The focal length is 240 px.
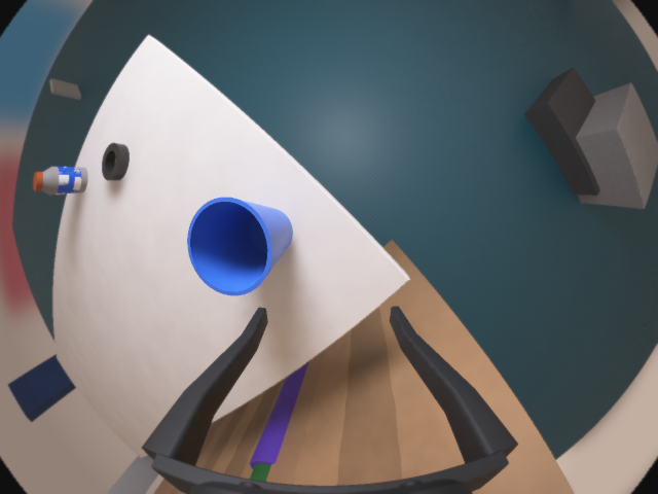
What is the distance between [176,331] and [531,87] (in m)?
1.688

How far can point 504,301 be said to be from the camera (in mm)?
1001

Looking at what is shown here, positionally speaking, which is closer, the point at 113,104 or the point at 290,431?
the point at 113,104

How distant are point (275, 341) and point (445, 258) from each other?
947mm

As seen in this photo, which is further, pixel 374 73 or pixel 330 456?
pixel 374 73

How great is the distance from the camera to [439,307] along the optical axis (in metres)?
0.363

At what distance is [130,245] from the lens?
26.9 centimetres

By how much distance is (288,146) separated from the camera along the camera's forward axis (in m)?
0.995

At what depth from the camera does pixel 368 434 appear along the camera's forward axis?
0.241 meters

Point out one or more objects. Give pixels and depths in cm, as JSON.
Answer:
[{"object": "cup", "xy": [236, 243], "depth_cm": 21.4}, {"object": "bottle", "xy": [69, 180], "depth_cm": 22.2}]

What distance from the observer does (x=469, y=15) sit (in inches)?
28.64

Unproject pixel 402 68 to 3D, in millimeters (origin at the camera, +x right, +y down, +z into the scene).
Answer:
(336, -815, 863)

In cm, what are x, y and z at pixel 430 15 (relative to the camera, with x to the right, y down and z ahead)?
(52.6, -119.8, 76.9)

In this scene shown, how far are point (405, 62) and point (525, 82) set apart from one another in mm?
697

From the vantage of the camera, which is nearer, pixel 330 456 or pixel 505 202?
pixel 330 456

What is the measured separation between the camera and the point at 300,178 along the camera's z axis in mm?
226

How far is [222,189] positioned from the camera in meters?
0.237

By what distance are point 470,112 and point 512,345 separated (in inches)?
49.70
